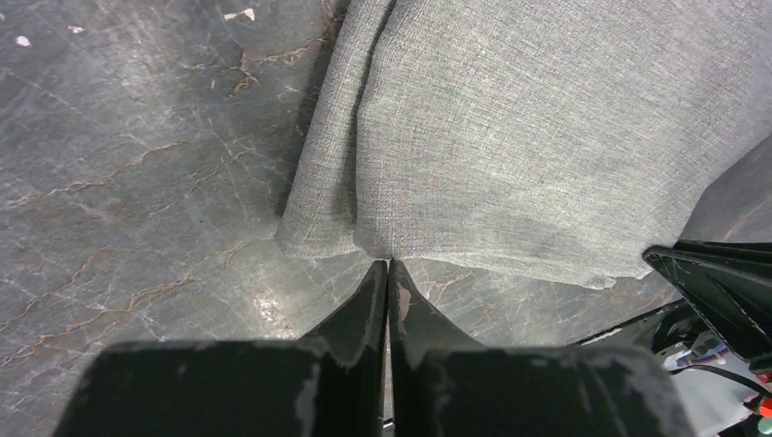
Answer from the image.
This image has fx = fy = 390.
Estimate the straight-line distance from the gripper tips to the cloth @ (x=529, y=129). I need it in millimeters. -> 94 mm
